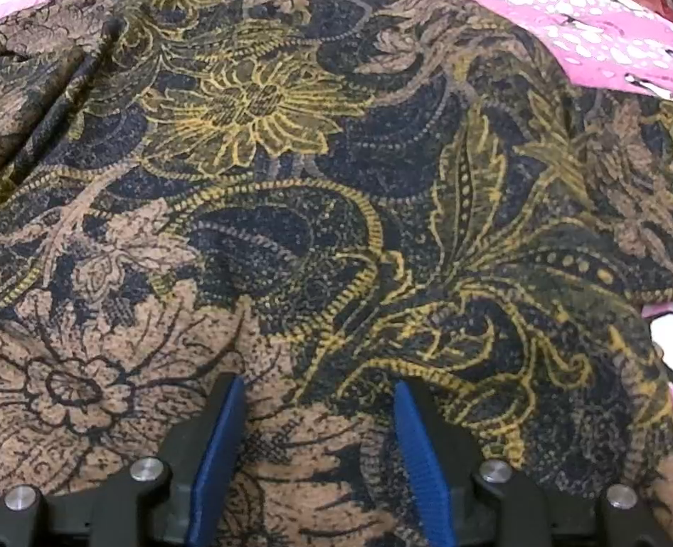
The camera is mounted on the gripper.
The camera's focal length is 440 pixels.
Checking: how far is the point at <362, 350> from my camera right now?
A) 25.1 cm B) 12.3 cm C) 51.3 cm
B) 12.3 cm
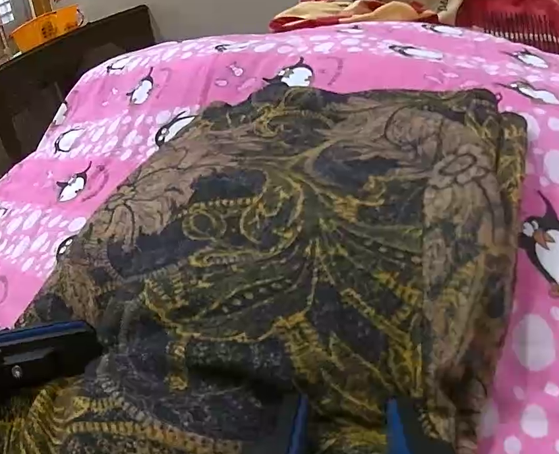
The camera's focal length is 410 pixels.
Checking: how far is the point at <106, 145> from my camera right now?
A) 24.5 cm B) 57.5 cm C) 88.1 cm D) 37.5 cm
D) 37.5 cm
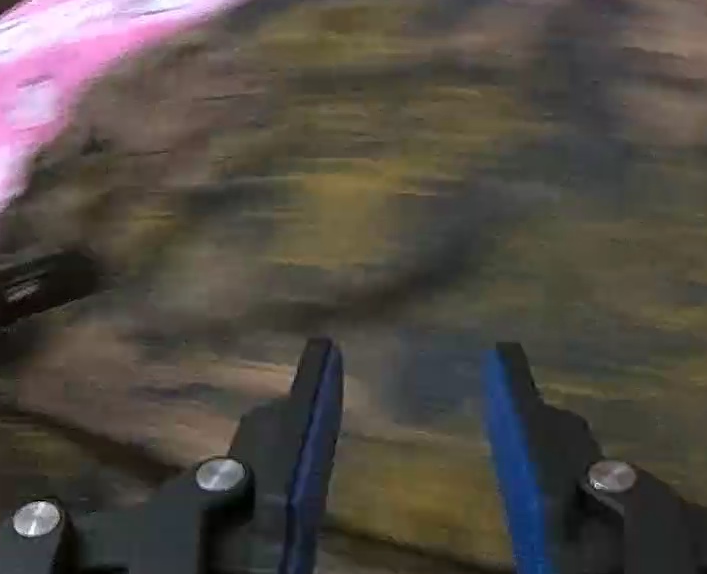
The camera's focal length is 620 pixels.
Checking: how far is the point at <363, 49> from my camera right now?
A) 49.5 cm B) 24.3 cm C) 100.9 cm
B) 24.3 cm
